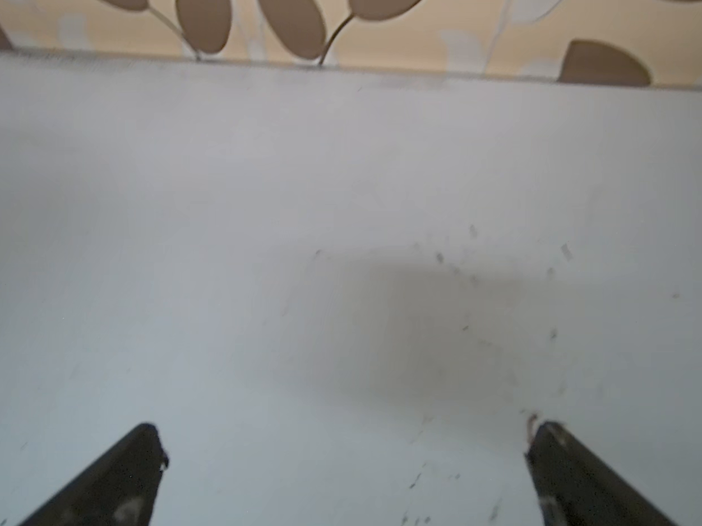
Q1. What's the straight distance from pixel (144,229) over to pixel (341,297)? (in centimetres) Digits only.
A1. 18.4

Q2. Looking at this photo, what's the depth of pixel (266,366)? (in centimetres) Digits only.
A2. 26.6

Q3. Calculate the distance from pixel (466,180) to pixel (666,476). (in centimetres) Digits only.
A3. 22.6

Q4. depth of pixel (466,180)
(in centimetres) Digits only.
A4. 33.3

